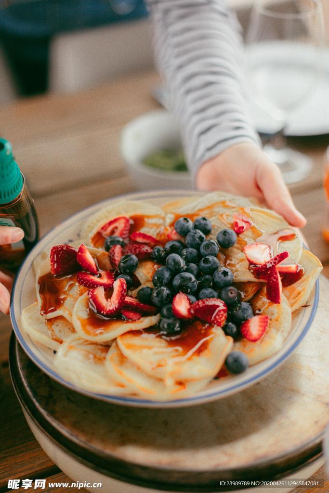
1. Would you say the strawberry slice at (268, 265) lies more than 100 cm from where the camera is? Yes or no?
No.
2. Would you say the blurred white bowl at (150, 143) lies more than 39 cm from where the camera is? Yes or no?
Yes.
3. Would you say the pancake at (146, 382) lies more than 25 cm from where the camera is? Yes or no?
Yes.
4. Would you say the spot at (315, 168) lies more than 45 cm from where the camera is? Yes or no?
Yes.
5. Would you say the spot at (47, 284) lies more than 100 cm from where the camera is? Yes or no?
No.
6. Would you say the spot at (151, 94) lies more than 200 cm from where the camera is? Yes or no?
No.
